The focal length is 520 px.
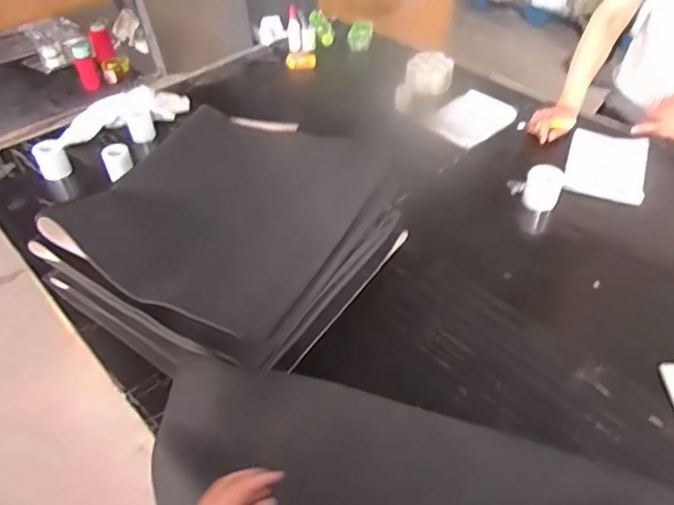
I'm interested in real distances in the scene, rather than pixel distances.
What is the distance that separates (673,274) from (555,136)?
41.9 cm

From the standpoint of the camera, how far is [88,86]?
2369 millimetres

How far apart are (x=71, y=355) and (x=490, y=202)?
143.7 centimetres

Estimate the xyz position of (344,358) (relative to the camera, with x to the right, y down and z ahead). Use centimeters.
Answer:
(1.2, 16.5, 80.7)

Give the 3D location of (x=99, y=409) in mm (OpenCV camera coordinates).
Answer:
(-772, 513, 1689)

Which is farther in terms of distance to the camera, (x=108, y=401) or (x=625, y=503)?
(x=108, y=401)

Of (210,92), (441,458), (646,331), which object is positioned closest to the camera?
(441,458)

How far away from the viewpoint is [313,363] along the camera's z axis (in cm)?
80.1

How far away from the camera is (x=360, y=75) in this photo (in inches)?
64.55

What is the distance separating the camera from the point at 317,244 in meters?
0.798

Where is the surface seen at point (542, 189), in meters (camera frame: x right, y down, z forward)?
(0.416, -0.127, 1.050)

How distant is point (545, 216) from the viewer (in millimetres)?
1082

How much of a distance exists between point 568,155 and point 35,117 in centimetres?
239.4

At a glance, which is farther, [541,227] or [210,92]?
[210,92]

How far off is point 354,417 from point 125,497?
1286mm

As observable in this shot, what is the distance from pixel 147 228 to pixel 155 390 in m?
0.396

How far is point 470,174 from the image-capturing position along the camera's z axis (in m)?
1.146

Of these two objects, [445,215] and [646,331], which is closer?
[646,331]

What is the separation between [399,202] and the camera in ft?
3.358

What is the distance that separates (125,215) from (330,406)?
57.9 centimetres

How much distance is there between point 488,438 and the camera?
2.262 ft

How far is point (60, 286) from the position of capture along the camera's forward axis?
88.5 cm

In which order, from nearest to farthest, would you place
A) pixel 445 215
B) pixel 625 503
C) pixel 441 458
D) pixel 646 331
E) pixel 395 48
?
pixel 625 503, pixel 441 458, pixel 646 331, pixel 445 215, pixel 395 48
